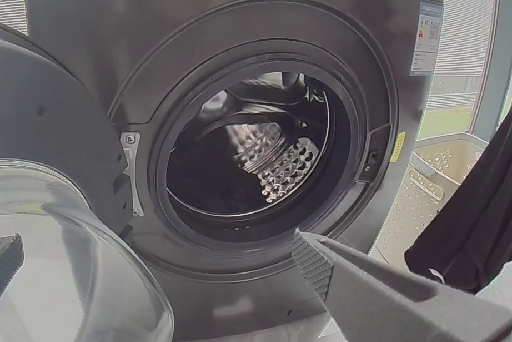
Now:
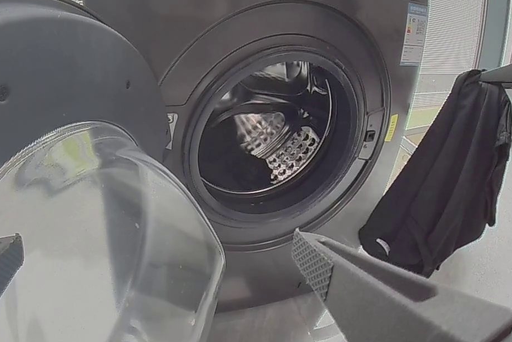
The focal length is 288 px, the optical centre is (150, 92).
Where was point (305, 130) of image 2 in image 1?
[303, 143]
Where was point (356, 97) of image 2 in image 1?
[356, 111]
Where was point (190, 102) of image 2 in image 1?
[156, 118]
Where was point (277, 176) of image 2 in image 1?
[270, 193]
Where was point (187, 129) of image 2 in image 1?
[152, 150]
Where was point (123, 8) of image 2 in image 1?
[71, 10]
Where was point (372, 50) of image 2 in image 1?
[377, 57]
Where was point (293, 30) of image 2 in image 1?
[281, 34]
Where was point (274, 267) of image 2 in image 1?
[261, 296]
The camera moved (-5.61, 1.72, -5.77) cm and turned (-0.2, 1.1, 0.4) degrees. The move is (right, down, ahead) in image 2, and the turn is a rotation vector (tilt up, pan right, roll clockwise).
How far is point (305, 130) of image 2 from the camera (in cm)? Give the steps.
Match in image 1: (303, 143)
Lens distortion: too large to triangulate
Depth ≈ 55.2 cm
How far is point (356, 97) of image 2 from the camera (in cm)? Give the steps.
Match in image 1: (356, 111)
Lens distortion: too large to triangulate
Depth ≈ 42.6 cm
